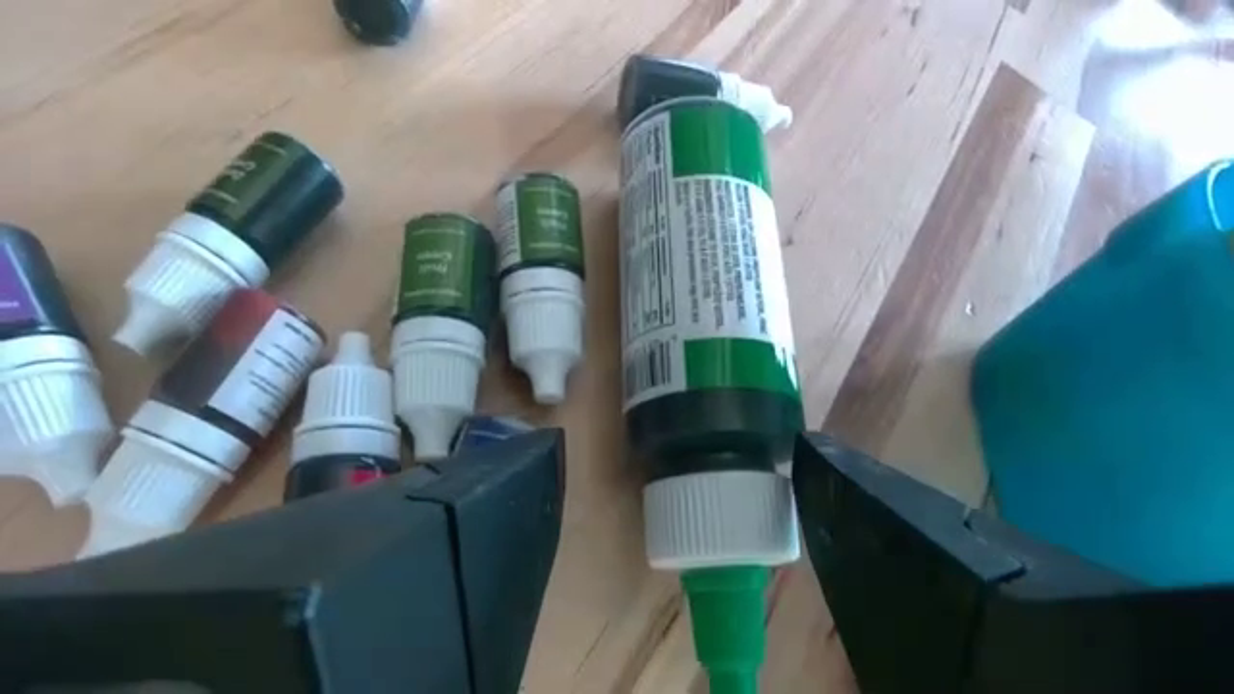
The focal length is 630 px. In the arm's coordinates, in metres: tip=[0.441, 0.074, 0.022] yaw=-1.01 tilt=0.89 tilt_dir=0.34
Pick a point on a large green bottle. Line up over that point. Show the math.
Large green bottle: pixel (708, 330)
Going straight down, the gripper lands at: (690, 452)
Error right in the picture ≈ 0.002 m
Error up in the picture ≈ 0.021 m
Picture right, in the arm's axes = (cos(yaw), sin(yaw)) = (cos(-1.01), sin(-1.01)) = (0.532, -0.847)
Picture up, in the arm's axes = (-sin(yaw), cos(yaw)) = (0.847, 0.532)
Move = error right · picture right + error up · picture up = 0.002 · (0.532, -0.847) + 0.021 · (0.847, 0.532) = (0.019, 0.009) m
New position = tip + move = (0.441, 0.074) + (0.019, 0.009) = (0.460, 0.083) m
Length of the move = √(0.019² + 0.009²) = 0.021 m
Lined up before moving (within 0.02 m)? 0.021 ≥ 0.02, so no
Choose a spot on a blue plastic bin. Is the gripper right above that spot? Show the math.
Blue plastic bin: pixel (1117, 425)
Going straight down, the gripper lands at: (690, 452)
Error right in the picture ≈ 0.082 m
Error up in the picture ≈ 0.008 m
Picture right, in the arm's axes = (cos(yaw), sin(yaw)) = (cos(-1.01), sin(-1.01)) = (0.532, -0.847)
Picture up, in the arm's axes = (-sin(yaw), cos(yaw)) = (0.847, 0.532)
Move = error right · picture right + error up · picture up = 0.082 · (0.532, -0.847) + 0.008 · (0.847, 0.532) = (0.050, -0.065) m
New position = tip + move = (0.441, 0.074) + (0.050, -0.065) = (0.491, 0.009) m
Length of the move = √(0.050² + (-0.065)²) = 0.082 m
Lined up (within 0.02 m)? 0.082 ≥ 0.02, so no
